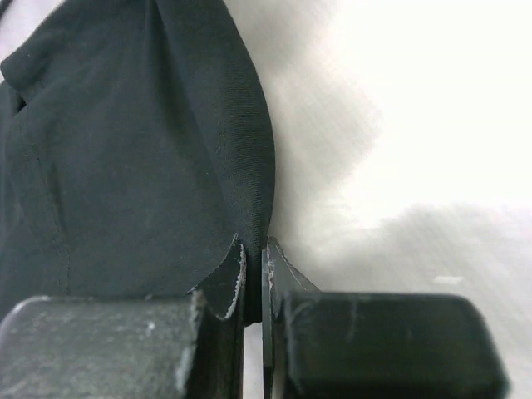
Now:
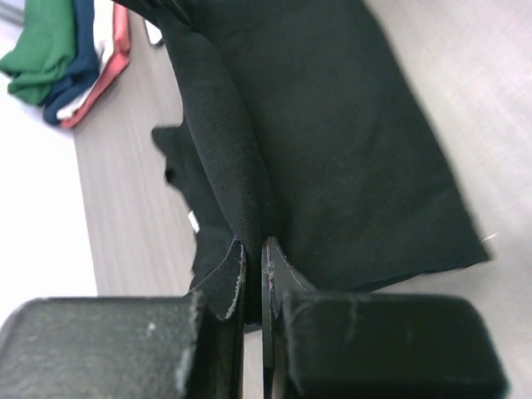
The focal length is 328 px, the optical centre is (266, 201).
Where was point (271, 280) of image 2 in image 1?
on the gripper
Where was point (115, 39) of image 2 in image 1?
out of view
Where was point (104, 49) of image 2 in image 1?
out of view
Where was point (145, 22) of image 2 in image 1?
out of view
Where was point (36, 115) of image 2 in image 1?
out of view
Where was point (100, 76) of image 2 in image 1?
out of view
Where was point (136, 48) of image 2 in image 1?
out of view
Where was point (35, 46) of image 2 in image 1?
out of view
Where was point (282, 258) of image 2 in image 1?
on the gripper
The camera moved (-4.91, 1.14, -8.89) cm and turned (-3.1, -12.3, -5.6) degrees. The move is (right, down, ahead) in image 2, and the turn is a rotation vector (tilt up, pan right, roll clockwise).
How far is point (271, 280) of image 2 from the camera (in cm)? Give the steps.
Match in image 1: it moves with the camera, so can't triangulate
Estimated depth: about 9.3 cm
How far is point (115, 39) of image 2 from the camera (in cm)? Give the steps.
Match in image 1: out of view, so can't triangulate
Estimated depth: about 48.8 cm
